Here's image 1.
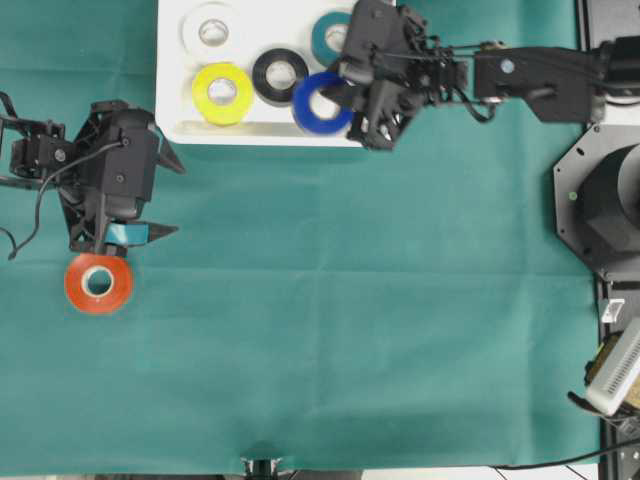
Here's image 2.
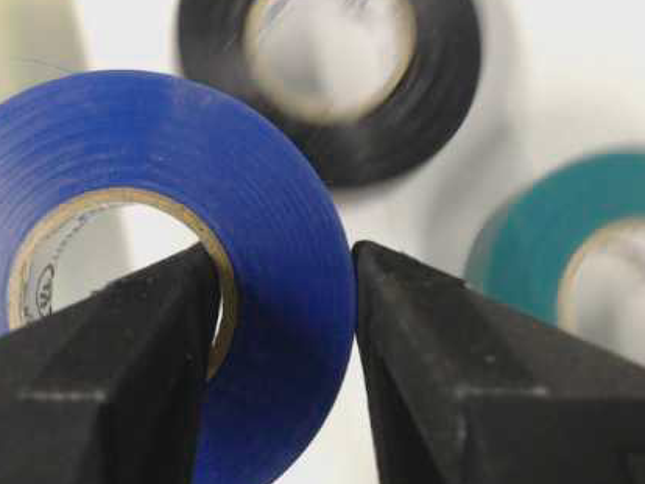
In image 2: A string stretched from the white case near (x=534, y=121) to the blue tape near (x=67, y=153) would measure 14.8 cm.
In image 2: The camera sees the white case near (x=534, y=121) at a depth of 25.3 cm.
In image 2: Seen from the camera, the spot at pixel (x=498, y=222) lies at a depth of 23.1 cm.
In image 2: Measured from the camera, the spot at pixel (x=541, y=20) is 25.8 cm away.
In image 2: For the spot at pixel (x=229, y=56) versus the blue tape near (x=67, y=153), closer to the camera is the blue tape near (x=67, y=153).
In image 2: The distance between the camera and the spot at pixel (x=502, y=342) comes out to 10.5 cm.
